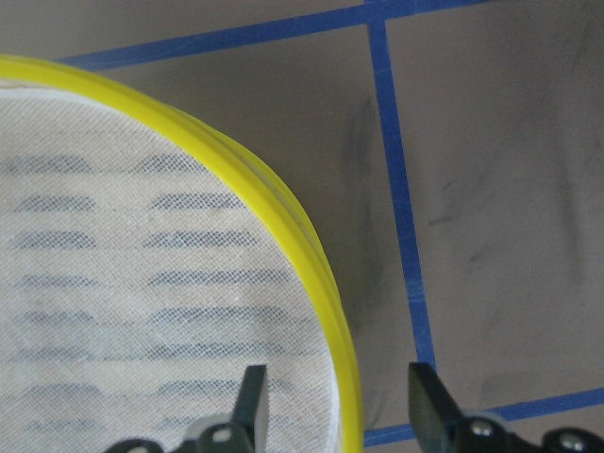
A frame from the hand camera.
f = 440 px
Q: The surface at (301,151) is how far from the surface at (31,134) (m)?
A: 0.127 metres
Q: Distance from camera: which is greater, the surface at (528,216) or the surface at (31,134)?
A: The surface at (528,216)
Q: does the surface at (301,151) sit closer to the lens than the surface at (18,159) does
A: No
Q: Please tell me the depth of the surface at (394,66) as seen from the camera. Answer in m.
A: 0.237 metres
